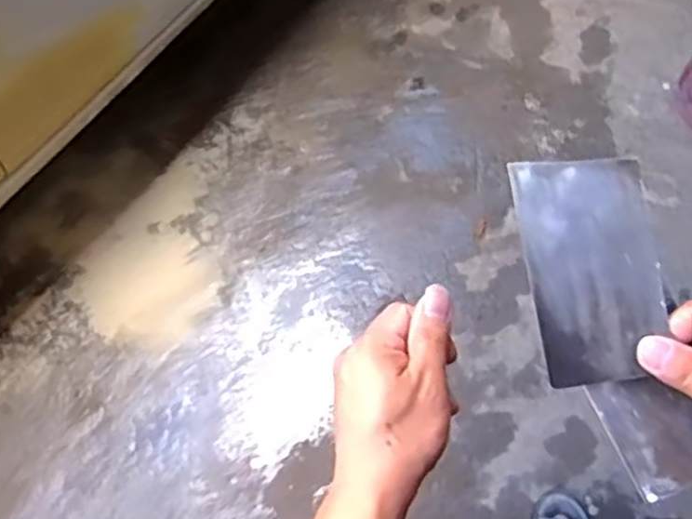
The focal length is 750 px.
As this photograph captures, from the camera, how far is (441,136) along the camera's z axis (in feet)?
5.015

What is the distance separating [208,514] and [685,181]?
1.156 metres

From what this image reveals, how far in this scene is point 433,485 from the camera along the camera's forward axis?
1336 mm

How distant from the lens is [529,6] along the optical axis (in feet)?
5.393

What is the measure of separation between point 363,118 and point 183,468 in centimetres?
77.7

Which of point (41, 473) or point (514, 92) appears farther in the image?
point (514, 92)

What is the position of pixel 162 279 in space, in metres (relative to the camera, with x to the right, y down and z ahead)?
(-0.361, 0.039, 1.479)

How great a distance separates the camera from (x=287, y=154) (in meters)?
1.548

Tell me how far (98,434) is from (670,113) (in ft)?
4.314

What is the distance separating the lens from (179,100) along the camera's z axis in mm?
1580

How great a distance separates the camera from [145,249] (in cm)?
150.4

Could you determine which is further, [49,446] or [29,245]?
[29,245]

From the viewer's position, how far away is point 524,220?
444 millimetres

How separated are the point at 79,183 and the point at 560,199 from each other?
130.5 centimetres

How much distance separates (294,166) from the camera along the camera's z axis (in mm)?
1535

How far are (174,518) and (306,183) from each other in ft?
2.252

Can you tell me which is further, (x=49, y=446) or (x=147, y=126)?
(x=147, y=126)

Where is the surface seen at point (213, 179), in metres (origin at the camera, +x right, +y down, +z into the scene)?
(-0.271, -0.163, 1.537)

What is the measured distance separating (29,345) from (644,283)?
4.280 feet

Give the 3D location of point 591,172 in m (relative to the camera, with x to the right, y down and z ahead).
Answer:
(0.143, -0.051, 0.432)

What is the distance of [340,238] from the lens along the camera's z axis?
4.875 feet
